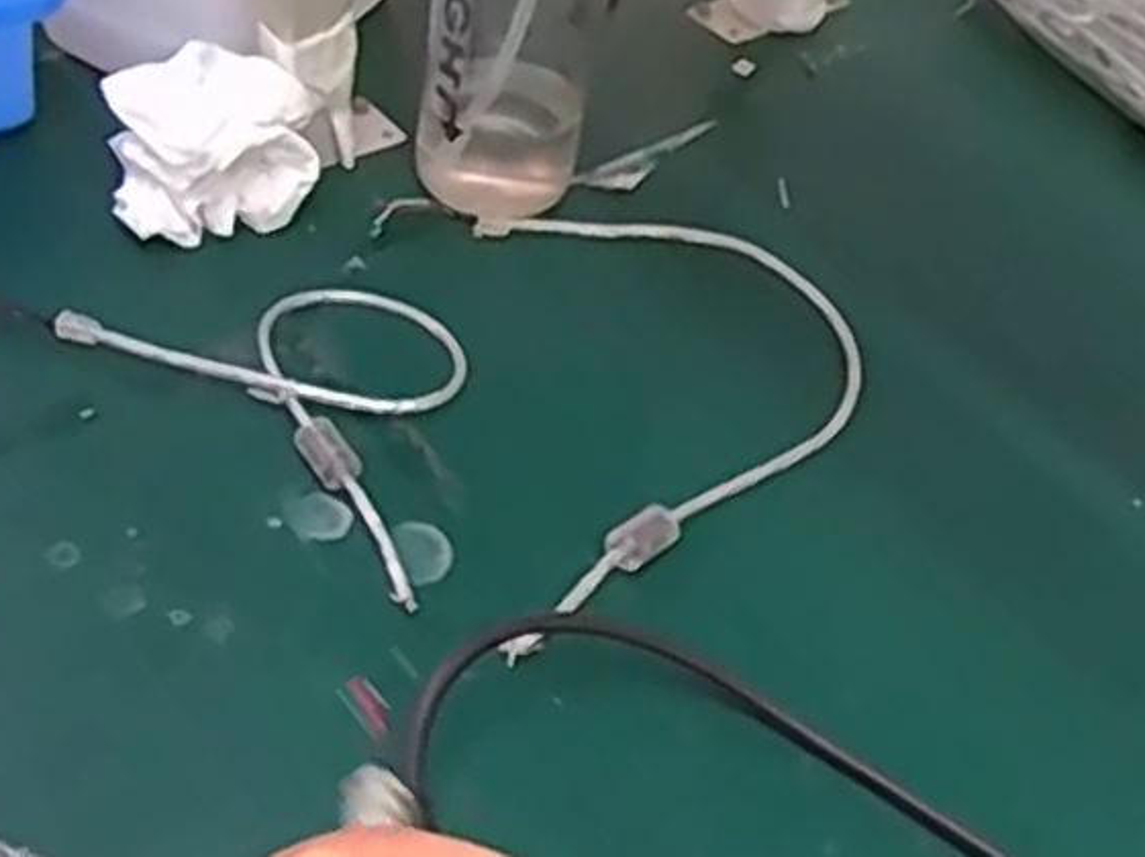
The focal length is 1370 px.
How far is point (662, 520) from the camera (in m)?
0.546
